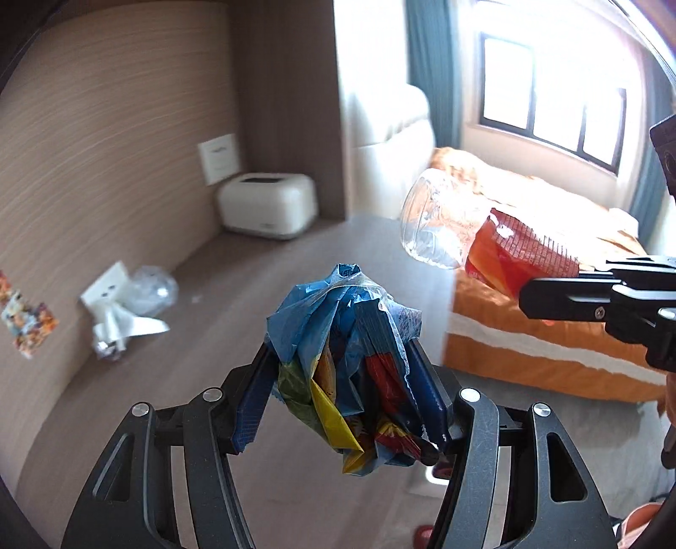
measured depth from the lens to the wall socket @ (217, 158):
41.4 cm.
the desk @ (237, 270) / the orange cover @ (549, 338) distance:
89.9 cm.
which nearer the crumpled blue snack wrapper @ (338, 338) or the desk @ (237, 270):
The crumpled blue snack wrapper.
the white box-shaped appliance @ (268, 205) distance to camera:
39.8 cm.
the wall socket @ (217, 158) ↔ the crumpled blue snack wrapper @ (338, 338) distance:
47.2 cm.
